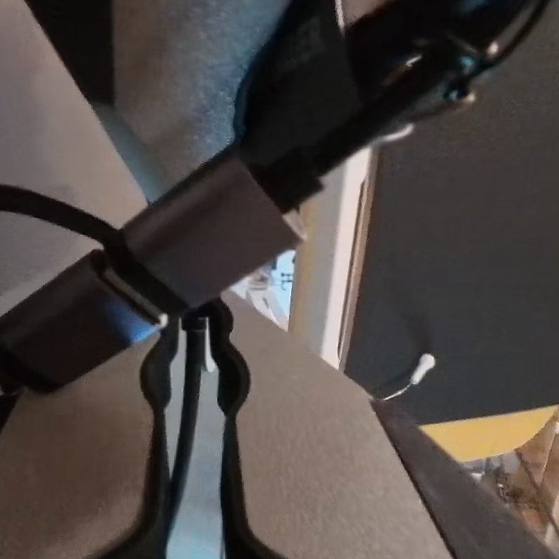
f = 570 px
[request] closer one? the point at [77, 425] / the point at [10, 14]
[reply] The point at [77, 425]
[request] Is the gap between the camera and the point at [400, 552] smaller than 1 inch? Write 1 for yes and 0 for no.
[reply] 0
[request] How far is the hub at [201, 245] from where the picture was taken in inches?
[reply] 2.9 inches
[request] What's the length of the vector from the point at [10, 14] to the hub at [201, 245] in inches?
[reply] 4.6 inches
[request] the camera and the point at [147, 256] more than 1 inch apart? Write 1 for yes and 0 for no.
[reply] 1
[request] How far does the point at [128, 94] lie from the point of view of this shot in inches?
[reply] 2.9 inches
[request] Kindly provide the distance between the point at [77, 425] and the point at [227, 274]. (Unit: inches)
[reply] 1.4 inches
